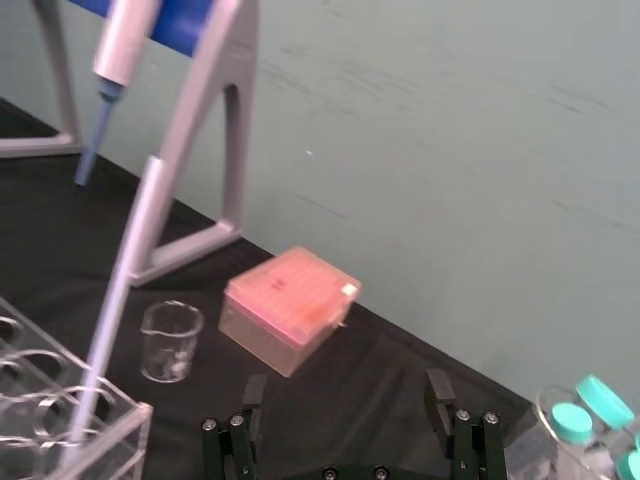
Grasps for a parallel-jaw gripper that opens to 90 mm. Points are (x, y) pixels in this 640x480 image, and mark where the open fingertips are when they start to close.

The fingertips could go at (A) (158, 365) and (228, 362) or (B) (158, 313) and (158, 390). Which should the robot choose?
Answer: B

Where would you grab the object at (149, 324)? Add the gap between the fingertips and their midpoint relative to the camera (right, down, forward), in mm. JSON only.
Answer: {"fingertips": [[125, 343], [209, 352]], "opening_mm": 61, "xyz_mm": [-116, 76, 295]}

